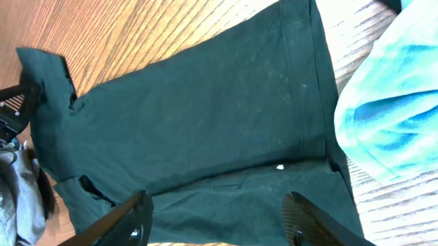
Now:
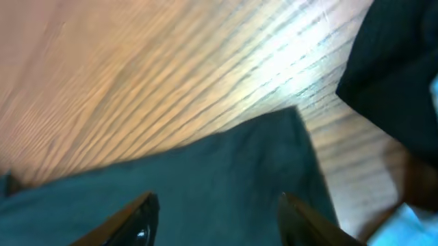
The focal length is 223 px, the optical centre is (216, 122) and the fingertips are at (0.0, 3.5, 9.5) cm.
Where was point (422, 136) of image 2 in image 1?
out of view
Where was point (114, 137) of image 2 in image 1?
[143, 46]
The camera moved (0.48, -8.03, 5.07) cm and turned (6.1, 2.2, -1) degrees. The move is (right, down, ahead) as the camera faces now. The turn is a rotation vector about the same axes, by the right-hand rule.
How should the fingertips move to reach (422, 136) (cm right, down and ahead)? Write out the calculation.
Match in image 1: out of view, so can't triangulate
Estimated depth ≈ 10.6 cm
Right of the camera = (x - centre x) * depth / focal length = (422 - 216) * 10.6 / 223 = 9.8 cm
Down from the camera = (y - centre y) * depth / focal length = (136 - 122) * 10.6 / 223 = 0.7 cm
From the fingertips = (right, down, depth) - fingertips = (9.8, 0.7, 10.6) - (0.0, 3.5, 9.5) = (9.8, -2.8, 1.1) cm
Would closing now pinch that exact spot? no
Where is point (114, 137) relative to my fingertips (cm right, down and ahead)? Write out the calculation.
Match in image 1: (143, 46)
Lens distortion: small
Corrected for the turn = (143, 46) rotated by (-6.1, -2.2, 1) degrees = (137, 70)
Shift in y = 70 - 137 = -67 px
Pixels from centre = 70 - 122 = -52 px
Depth = (focal length * move down - pixels from centre * move ahead) / shift = (223 * (-8.03) - (-52) * 5.07) / (-67) = (-1790.69 - (-263.64)) / (-67) = -1527.05 / (-67) = 22.8 cm
Right of the camera = (x - centre x) * depth / focal length = (114 - 216) * 22.8 / 223 = -10.4 cm
Down from the camera = (y - centre y) * depth / focal length = (137 - 122) * 22.8 / 223 = 1.5 cm
From the fingertips = (right, down, depth) - fingertips = (-10.4, 1.5, 22.8) - (0.0, 3.5, 9.5) = (-10.4, -2.0, 13.3) cm
Would closing now pinch that exact spot? no
